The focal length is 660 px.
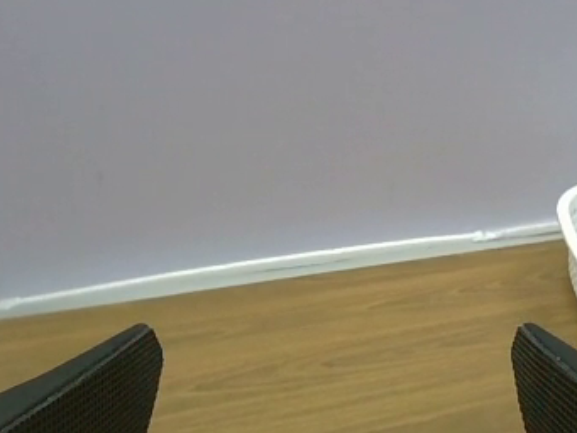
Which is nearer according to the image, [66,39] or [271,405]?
[271,405]

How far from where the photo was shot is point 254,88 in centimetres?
66.7

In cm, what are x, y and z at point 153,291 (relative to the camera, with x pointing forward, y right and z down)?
(74.0, -14.6, 8.3)

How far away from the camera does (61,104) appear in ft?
2.150

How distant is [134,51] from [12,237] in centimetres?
24.2

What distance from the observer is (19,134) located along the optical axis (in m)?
0.666

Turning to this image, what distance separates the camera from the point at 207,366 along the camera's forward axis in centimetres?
62.8

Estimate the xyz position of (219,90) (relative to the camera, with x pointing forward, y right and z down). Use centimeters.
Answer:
(66.3, -6.6, -12.2)

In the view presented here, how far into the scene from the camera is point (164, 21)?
2.053 feet

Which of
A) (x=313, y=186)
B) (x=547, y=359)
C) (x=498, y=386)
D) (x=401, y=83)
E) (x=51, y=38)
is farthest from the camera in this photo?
(x=313, y=186)

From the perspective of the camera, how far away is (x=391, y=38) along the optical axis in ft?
2.146

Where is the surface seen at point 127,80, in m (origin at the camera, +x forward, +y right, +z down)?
(0.650, -0.149, -0.127)

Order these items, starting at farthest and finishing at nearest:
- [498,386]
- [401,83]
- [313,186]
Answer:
[313,186], [401,83], [498,386]

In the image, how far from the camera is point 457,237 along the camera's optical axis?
0.770 meters

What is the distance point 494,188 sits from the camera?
2.480 ft

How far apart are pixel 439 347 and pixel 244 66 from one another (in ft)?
1.076

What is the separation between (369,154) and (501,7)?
0.199 meters

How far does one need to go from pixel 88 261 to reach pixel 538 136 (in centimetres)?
51.8

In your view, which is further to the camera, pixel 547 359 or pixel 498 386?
pixel 498 386

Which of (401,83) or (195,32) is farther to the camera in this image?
(401,83)

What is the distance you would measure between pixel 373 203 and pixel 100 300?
1.039ft

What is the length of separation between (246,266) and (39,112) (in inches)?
10.27

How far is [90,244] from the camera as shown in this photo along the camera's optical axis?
28.97 inches
